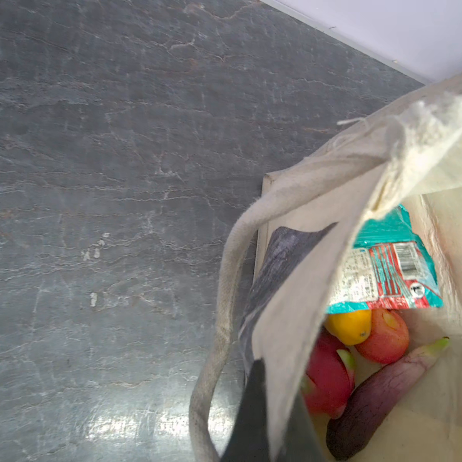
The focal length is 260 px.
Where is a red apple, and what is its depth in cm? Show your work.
Pixel: (383, 349)
Opposite edges: (371, 330), (407, 347)
Size in pixels = √((407 − 371)² + (347 − 330)²) = 40 px
Actual size ≈ 4.8 cm
Depth = focal length × actual size ÷ size in pixels = 260 × 4.8 ÷ 40 = 31.2 cm
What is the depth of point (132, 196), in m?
0.321
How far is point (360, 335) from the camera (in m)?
0.287
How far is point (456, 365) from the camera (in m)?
0.281
